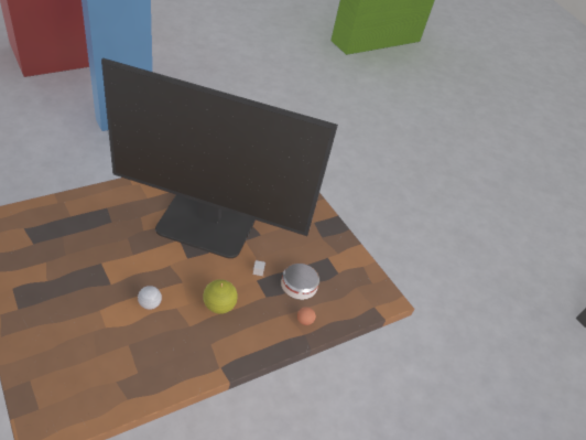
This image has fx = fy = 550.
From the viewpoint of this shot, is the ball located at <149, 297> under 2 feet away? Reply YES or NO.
NO
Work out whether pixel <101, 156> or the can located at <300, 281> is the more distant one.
pixel <101, 156>
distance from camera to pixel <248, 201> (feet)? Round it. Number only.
4
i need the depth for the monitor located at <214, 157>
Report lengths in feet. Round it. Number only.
4
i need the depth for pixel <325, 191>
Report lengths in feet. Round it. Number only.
9
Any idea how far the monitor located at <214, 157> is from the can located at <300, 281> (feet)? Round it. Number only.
1
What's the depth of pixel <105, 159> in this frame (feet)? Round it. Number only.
9
